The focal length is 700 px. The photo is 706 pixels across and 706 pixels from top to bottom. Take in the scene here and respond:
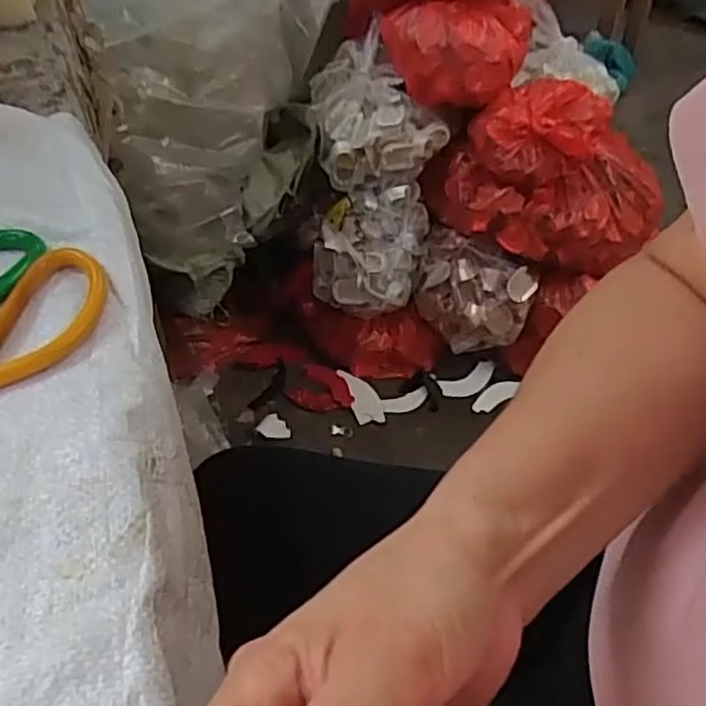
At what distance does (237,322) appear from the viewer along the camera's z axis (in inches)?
47.13

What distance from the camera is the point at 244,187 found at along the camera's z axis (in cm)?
106.6

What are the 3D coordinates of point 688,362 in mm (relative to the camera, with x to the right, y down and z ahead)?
(129, 4, 277)

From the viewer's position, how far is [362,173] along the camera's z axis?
1099mm

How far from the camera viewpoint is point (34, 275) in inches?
14.34

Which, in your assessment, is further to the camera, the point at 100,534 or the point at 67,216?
the point at 67,216

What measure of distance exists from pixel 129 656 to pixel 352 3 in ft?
3.561

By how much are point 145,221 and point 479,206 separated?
1.632ft

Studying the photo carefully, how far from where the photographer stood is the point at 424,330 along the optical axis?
4.023ft

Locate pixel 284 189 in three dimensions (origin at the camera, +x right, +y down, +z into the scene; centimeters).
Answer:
(-11.2, -25.8, 112.3)

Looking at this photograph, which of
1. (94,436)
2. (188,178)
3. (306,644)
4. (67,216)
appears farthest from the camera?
(188,178)

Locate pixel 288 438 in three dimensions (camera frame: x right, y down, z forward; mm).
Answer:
(-109, 142, 1142)

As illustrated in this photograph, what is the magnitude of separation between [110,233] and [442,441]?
0.840 meters

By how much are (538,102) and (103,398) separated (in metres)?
0.922

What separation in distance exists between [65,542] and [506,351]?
1000 millimetres

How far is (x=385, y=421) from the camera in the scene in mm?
1175

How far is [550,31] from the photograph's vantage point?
1192 mm

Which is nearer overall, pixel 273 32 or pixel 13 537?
pixel 13 537

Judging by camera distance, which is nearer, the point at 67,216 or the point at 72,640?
the point at 72,640

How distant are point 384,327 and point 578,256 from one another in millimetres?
332

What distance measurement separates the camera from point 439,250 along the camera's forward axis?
116.4cm

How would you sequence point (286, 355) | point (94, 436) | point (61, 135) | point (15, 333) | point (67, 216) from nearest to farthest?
point (94, 436) < point (15, 333) < point (67, 216) < point (61, 135) < point (286, 355)

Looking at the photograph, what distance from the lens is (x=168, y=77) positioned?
0.934m
